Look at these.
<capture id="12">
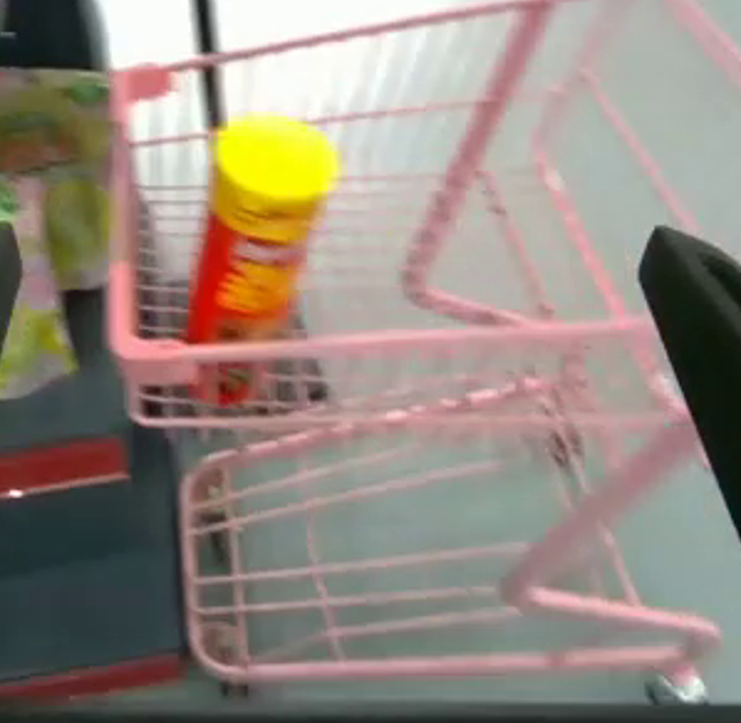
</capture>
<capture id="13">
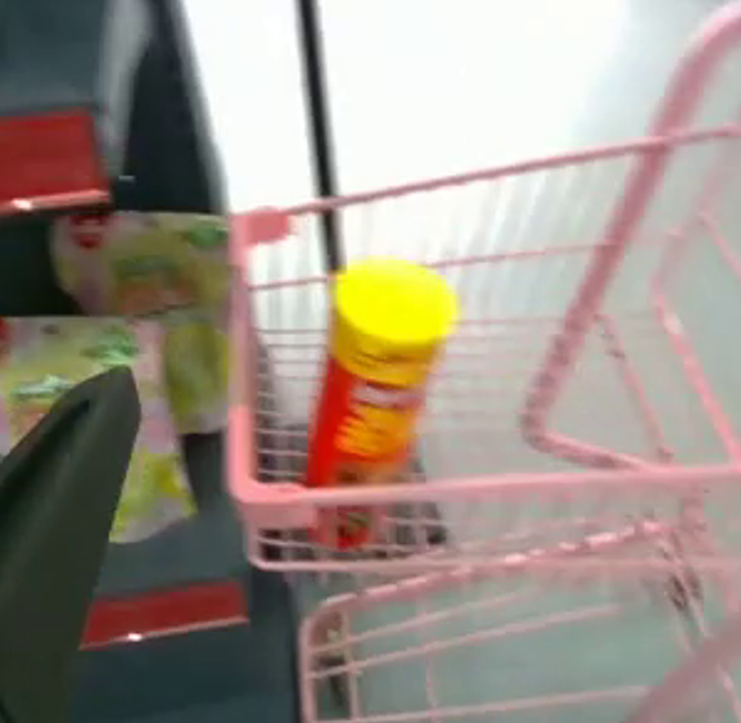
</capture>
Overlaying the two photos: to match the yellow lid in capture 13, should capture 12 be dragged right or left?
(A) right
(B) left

A

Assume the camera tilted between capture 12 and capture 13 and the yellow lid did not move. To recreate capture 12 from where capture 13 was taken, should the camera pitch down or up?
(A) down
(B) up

A

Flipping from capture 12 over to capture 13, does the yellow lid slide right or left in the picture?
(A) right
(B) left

A

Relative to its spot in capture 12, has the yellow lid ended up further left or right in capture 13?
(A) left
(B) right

B

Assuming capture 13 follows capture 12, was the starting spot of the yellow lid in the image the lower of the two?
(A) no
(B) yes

A

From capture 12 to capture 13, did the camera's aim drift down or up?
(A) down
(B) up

B

